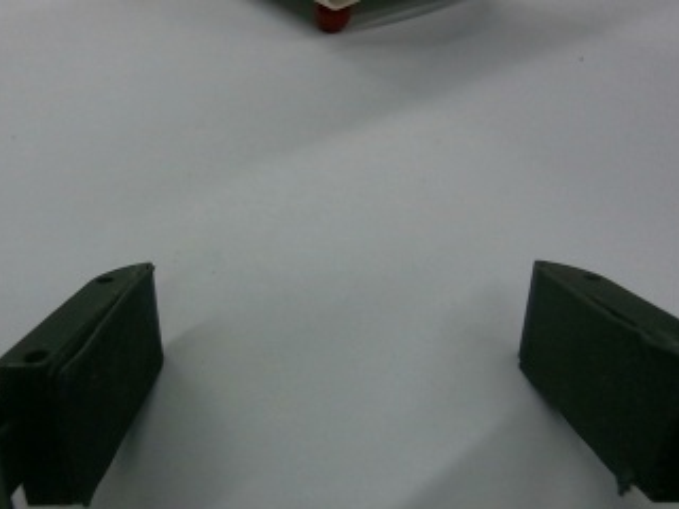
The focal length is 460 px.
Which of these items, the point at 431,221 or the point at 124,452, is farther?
the point at 431,221

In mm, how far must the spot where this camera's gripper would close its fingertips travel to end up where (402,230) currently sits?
28

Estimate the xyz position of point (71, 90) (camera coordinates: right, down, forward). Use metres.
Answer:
(-0.106, -0.065, 0.174)

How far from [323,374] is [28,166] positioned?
0.119 metres

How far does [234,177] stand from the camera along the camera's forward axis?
143 mm

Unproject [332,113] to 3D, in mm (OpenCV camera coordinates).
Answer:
(-3, -52, 171)

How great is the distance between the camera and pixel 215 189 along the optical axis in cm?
13.8

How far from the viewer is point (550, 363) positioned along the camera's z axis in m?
0.085

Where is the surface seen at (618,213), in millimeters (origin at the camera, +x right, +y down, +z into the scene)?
(82, -12, 142)

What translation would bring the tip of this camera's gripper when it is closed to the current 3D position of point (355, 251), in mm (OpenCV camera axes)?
(3, -8, 10)

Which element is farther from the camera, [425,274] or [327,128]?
[327,128]

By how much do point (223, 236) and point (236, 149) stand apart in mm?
41

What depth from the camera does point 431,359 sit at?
10.4cm

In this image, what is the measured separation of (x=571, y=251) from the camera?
0.425ft

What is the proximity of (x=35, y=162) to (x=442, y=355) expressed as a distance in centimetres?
13.8

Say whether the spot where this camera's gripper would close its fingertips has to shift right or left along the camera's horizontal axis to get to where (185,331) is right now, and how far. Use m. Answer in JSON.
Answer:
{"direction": "left", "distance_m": 0.037}

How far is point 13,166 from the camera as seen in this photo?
0.141 meters

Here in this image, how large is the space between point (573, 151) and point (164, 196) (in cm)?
13.6

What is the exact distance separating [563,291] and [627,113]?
0.450 ft

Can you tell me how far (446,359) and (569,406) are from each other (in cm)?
2.7

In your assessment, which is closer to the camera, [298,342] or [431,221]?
[298,342]

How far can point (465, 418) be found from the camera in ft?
0.312

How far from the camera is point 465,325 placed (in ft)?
0.363

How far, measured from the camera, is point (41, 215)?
126 millimetres

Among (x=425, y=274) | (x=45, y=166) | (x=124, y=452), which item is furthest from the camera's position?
(x=45, y=166)

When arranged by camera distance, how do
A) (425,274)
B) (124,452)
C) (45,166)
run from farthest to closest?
(45,166)
(425,274)
(124,452)

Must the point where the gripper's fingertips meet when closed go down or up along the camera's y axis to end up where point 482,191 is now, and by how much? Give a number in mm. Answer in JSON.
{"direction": "up", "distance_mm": 27}
